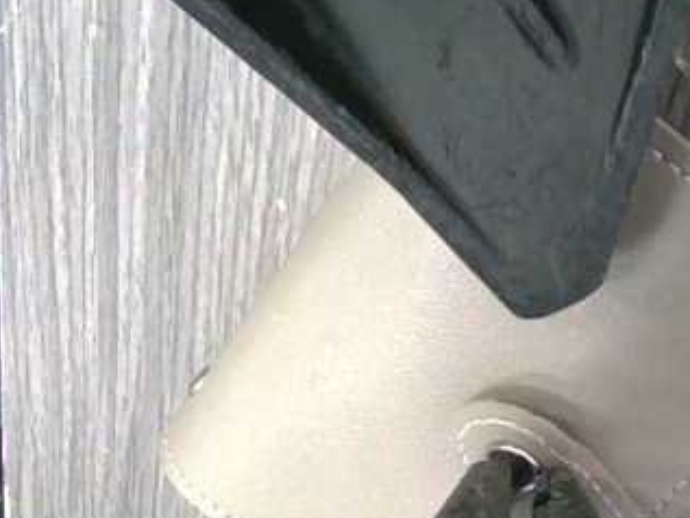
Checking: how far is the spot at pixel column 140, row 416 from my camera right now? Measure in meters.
0.203 meters

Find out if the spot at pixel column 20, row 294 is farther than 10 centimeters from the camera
Yep

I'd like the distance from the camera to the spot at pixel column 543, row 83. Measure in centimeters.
10.0 centimeters

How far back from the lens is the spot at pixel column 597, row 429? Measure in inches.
5.3 inches

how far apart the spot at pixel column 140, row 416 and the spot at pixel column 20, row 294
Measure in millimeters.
33 millimeters

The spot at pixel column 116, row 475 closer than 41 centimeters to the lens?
Yep

